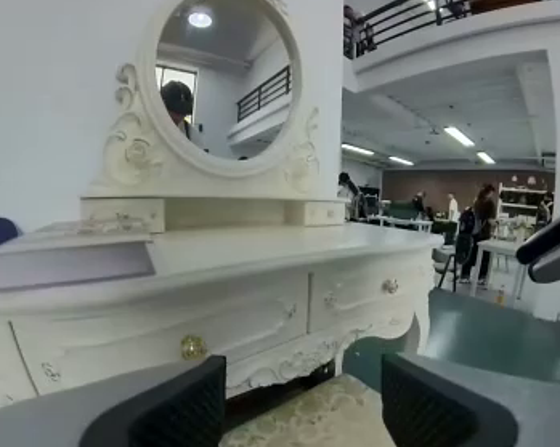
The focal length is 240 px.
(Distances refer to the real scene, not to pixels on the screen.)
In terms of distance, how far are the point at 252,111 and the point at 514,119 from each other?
465.5cm

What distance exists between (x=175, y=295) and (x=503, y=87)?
394.7cm

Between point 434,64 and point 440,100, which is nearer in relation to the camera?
point 434,64

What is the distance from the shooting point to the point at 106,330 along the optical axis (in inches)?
8.26

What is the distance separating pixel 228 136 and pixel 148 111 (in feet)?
0.769

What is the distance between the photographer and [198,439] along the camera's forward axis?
6.2 centimetres

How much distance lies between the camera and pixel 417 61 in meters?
2.238

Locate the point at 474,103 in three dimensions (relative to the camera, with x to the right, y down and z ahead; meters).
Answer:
(2.864, -1.898, 2.808)

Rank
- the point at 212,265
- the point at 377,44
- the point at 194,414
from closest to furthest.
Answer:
the point at 194,414 → the point at 212,265 → the point at 377,44

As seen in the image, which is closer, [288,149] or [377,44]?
[288,149]

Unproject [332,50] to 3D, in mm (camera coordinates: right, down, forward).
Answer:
(199, -712, 865)

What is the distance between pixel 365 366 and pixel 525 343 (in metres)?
1.407

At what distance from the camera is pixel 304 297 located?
383 mm

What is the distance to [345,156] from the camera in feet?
16.485

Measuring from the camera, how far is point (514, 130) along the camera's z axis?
124.76 inches

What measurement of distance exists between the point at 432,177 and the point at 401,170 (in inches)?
30.63

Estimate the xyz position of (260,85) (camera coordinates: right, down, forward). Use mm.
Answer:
(-69, -449, 741)

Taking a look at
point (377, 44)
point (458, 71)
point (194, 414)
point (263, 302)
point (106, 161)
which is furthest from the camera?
point (377, 44)

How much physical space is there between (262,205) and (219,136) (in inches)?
9.40

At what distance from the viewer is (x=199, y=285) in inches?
10.49

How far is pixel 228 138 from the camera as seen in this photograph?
27.74 inches

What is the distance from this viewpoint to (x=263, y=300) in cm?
33.7

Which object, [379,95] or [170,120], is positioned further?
[379,95]
